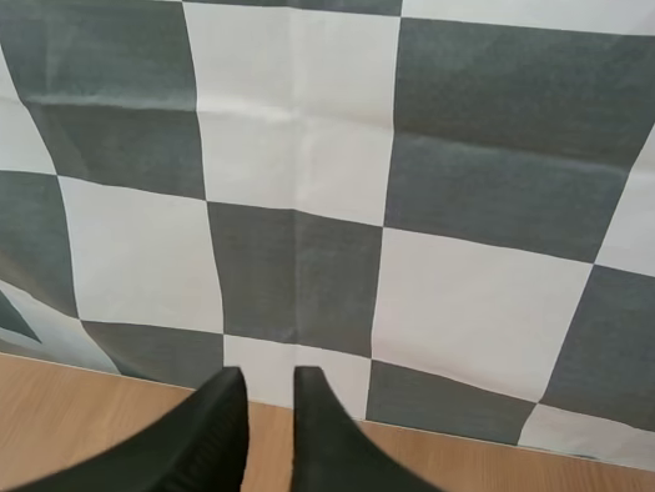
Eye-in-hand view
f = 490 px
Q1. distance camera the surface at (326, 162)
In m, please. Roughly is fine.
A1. 0.38 meters

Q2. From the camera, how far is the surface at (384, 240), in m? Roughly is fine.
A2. 0.40 meters

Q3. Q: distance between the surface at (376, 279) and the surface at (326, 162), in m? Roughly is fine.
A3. 0.11 meters

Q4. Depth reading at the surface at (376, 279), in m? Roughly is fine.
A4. 0.42 meters

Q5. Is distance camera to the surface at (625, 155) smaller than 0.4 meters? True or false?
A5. True

